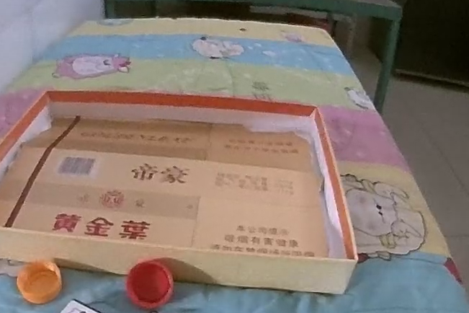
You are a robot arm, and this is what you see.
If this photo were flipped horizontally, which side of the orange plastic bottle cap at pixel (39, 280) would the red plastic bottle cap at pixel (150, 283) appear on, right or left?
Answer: left
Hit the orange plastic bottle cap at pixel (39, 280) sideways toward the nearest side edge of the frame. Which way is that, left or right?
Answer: left
